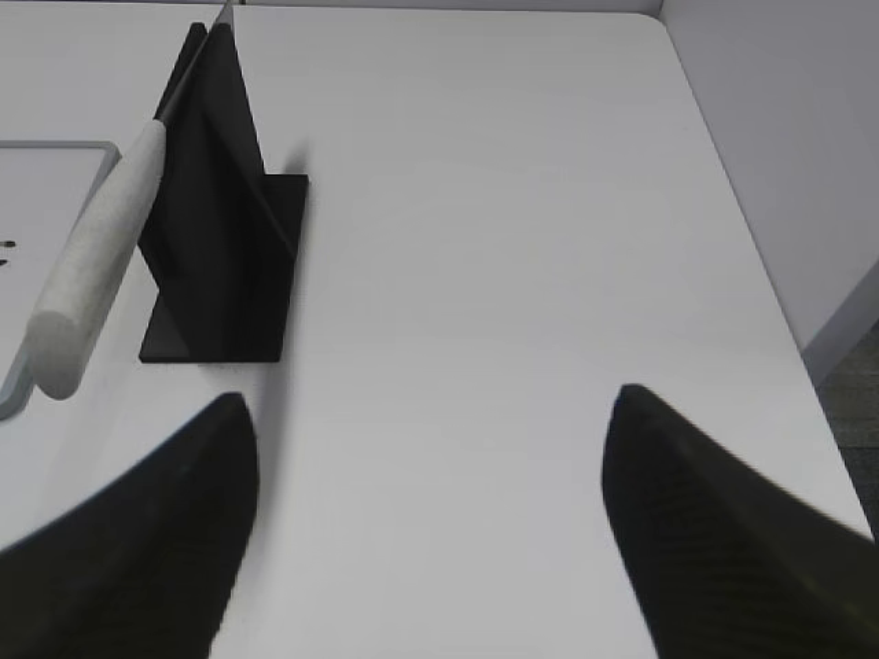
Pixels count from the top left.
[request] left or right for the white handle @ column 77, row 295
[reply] Left
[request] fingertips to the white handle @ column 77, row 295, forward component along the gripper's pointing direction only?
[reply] ~10.7 cm
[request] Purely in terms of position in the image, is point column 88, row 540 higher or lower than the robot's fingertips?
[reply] Lower
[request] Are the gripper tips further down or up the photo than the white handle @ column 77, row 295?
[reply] Down
